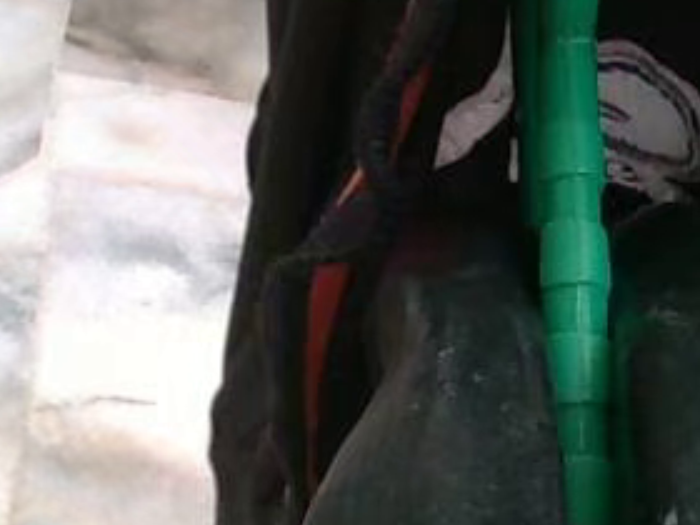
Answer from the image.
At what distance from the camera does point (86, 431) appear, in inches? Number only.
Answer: 33.3
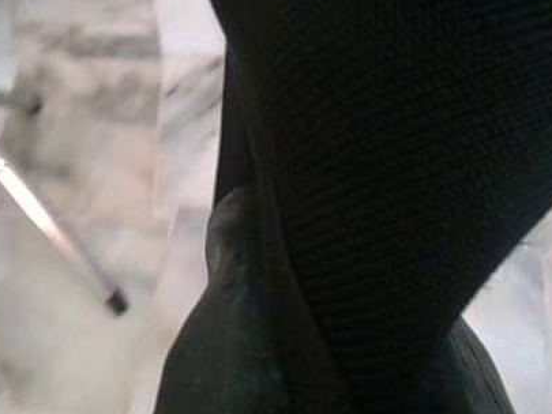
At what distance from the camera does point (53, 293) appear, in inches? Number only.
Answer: 32.2
